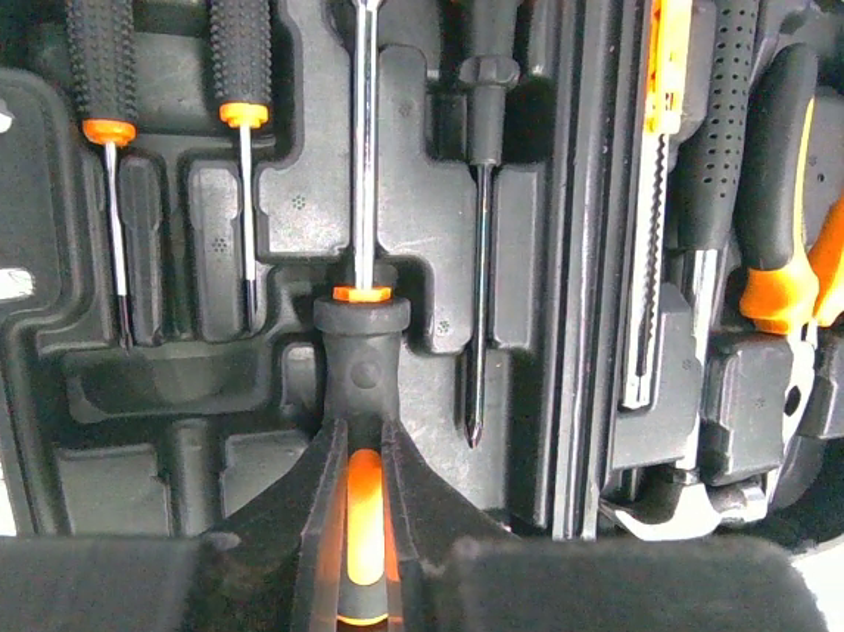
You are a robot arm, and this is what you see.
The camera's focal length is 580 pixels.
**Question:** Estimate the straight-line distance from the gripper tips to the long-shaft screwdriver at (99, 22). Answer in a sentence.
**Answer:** The long-shaft screwdriver at (99, 22) lies roughly 107 mm from the fingertips.

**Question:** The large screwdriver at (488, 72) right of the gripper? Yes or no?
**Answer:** Yes.

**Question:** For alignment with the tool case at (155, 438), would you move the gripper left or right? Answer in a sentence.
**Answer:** To reach the tool case, the hand has to go left.

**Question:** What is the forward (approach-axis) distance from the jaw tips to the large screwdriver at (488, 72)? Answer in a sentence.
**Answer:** The approach-axis offset between the TCP and the large screwdriver at (488, 72) is 58 mm.

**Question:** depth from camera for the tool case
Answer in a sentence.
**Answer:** The z-distance from the camera to the tool case is 148 mm.

